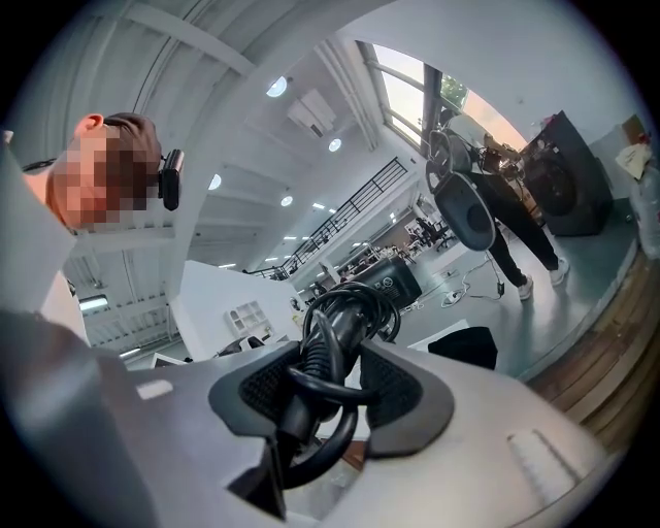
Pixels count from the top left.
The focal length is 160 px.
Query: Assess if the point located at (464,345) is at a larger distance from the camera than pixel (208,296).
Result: no
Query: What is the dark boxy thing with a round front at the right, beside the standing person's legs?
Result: A front-loading washer or dryer
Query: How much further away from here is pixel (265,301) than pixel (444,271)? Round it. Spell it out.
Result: two hundred thirty centimetres
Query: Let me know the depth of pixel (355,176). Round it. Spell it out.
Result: six hundred forty-nine centimetres
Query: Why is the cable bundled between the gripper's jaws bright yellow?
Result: The cable between the jaws is black, not yellow.
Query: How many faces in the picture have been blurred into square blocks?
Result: One
